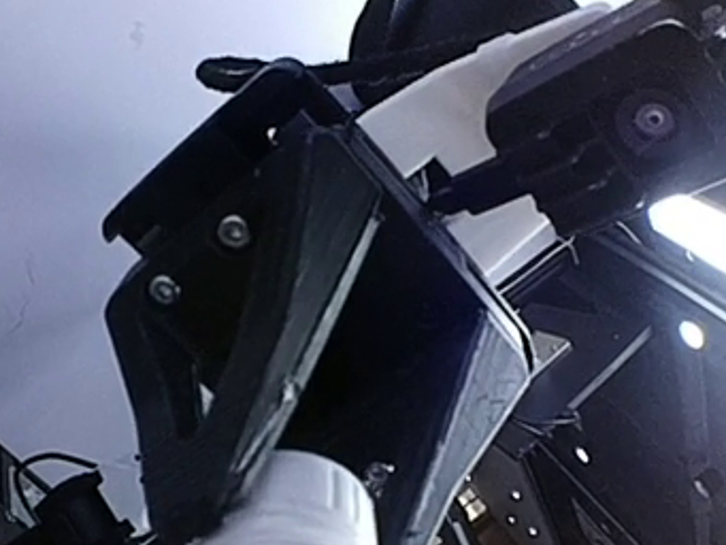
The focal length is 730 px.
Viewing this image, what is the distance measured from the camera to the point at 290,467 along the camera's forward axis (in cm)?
10.6

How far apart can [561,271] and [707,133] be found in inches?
33.57

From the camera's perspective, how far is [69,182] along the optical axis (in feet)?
2.170

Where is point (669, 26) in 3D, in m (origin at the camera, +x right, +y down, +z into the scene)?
(0.055, -0.043, 0.117)

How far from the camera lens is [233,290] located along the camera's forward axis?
14.9 cm

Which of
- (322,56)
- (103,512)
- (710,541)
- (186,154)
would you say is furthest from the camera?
(710,541)

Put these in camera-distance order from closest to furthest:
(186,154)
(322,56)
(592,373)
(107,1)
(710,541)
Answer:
(186,154) < (107,1) < (322,56) < (592,373) < (710,541)

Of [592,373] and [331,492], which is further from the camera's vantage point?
[592,373]

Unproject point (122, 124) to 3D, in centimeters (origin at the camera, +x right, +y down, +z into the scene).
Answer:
(-22.7, -14.4, 66.3)

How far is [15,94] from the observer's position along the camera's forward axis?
1.981 feet

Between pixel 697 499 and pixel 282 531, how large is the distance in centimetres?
503.7

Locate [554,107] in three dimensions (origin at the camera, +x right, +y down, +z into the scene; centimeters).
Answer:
(3.7, -3.2, 13.5)

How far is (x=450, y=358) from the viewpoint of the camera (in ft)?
0.543

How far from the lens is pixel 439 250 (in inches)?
6.25

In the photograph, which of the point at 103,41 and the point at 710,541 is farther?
the point at 710,541

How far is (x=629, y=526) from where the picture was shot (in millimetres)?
4978

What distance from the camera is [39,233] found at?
66.8cm

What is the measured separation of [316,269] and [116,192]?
613 mm

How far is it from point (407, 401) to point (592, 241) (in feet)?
2.588

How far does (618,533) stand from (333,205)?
19.691 feet

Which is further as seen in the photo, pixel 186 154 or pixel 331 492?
pixel 186 154

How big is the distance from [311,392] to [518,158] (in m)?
0.077

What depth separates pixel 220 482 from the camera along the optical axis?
0.097 m
